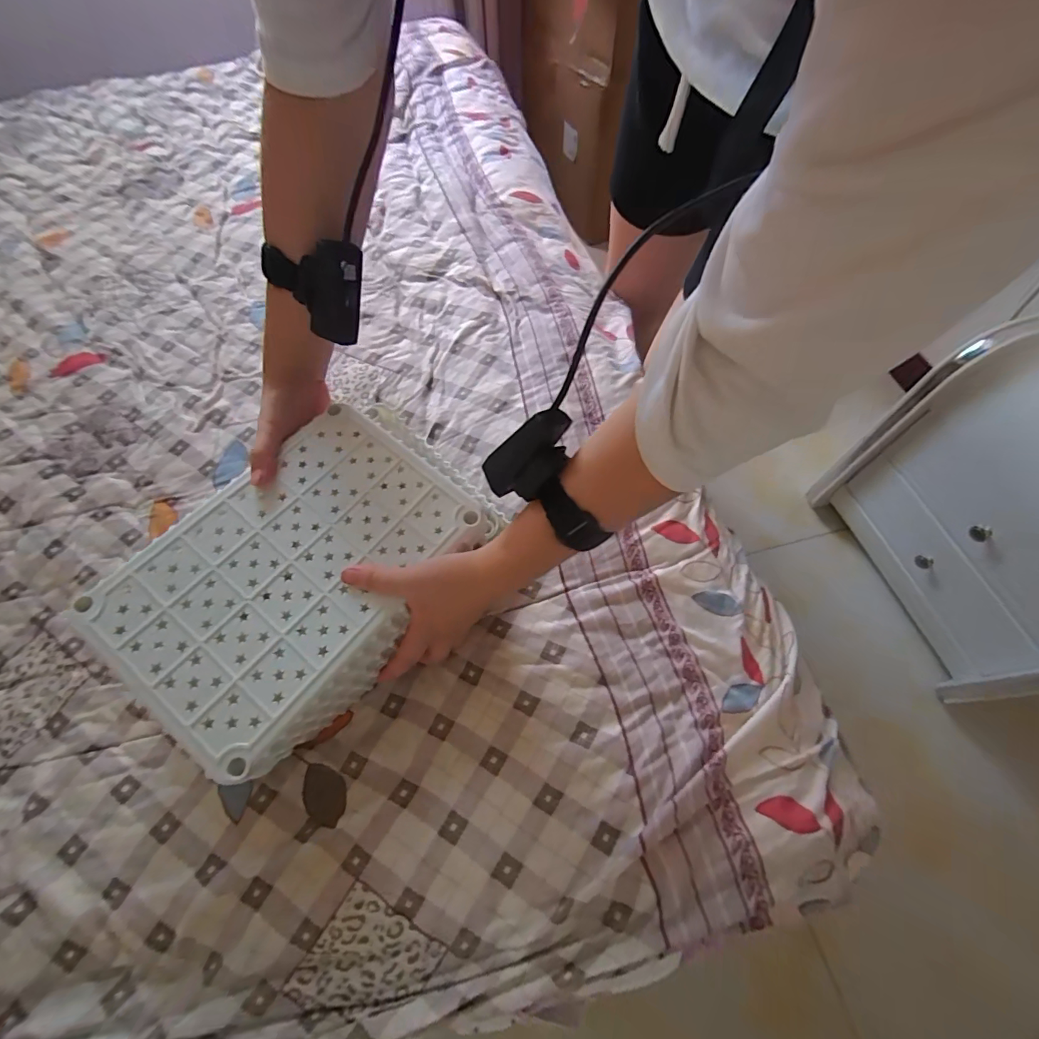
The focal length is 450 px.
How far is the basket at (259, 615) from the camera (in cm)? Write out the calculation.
Endpoints: (145, 711), (444, 466)
Actual size ≈ 33.6 cm
Size in pixels = √((444 - 145)² + (711 - 466)²) = 387 px
Depth = focal length × actual size / size in pixels = 450 × 33.6 / 387 = 39.1 cm
